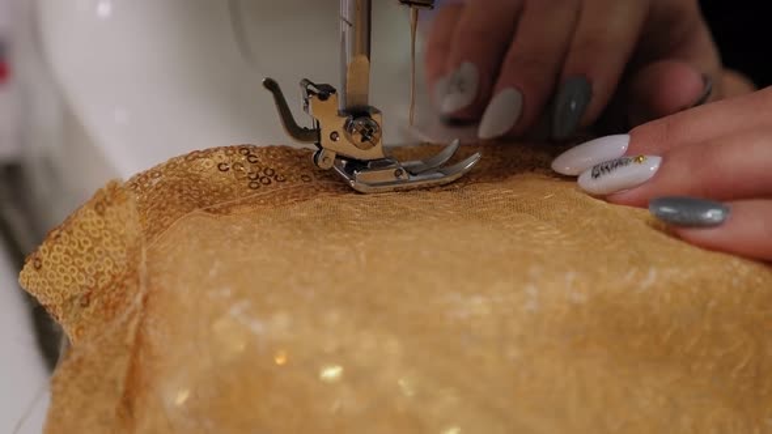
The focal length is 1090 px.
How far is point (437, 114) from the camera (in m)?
0.293
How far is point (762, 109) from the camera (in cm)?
22.7
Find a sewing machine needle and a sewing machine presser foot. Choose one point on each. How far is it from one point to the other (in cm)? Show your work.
Sewing machine needle: at (412, 62), depth ≈ 23.7 cm
Sewing machine presser foot: at (363, 144), depth ≈ 22.4 cm
Offset in the image plane ≈ 2.2 cm
Depth offset = 23.7 - 22.4 = 1.3 cm
Total distance = sqrt(offset in the image plane^2 + depth offset^2) = sqrt(2.2^2 + 1.3^2) = 2.6 cm
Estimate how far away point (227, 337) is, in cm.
18.0
